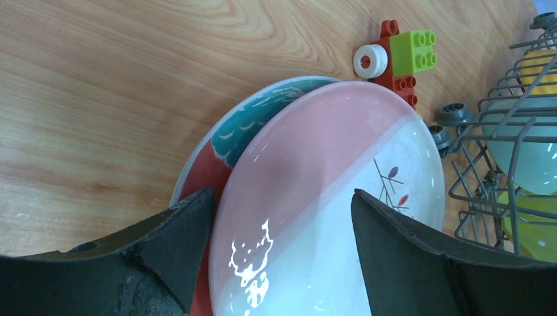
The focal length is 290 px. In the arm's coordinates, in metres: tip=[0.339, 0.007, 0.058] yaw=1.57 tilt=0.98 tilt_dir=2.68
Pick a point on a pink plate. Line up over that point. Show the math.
Pink plate: at (347, 141)
Spot straight below the gripper: (270, 190)
Error right in the image ~ 0.058 m
Error up in the image ~ 0.029 m
Image right, in the arm's axes = (cos(yaw), sin(yaw)) = (cos(1.57), sin(1.57)) = (0.001, 1.000)
Image up, in the arm's axes = (-sin(yaw), cos(yaw)) = (-1.000, 0.001)
Move = error right * image right + error up * image up = 0.058 * (0.001, 1.000) + 0.029 * (-1.000, 0.001) = (-0.029, 0.058) m
Goal = tip + move = (0.339, 0.007) + (-0.029, 0.058) = (0.310, 0.065) m
Distance to move = sqrt((-0.029)**2 + 0.058**2) = 0.065 m
Already lined up (within 0.02 m)? 0.065 >= 0.02, so no
